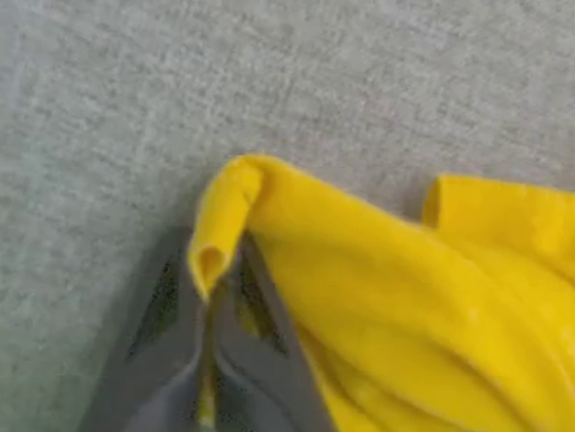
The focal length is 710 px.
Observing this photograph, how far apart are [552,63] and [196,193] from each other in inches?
2.71

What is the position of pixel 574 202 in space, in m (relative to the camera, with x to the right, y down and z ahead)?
(0.045, -0.002, 0.123)

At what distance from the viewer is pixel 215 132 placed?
0.100m

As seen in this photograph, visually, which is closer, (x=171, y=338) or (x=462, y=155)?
(x=171, y=338)

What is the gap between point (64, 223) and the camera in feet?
0.294

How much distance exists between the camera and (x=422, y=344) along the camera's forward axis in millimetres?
106

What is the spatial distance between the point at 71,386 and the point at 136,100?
3.9 cm

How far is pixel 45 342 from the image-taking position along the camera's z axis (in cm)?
8.9

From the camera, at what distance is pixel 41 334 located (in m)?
0.088

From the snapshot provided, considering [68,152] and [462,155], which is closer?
[68,152]

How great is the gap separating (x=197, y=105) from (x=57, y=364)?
40mm

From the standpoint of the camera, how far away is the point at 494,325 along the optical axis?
0.107 meters

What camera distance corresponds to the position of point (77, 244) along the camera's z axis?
0.090 metres

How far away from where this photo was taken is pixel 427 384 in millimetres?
106

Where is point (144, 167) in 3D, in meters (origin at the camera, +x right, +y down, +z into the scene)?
(-0.020, -0.007, 0.095)

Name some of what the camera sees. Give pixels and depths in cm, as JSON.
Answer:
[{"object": "short yellow sleeve", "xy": [558, 325], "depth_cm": 11.3}]
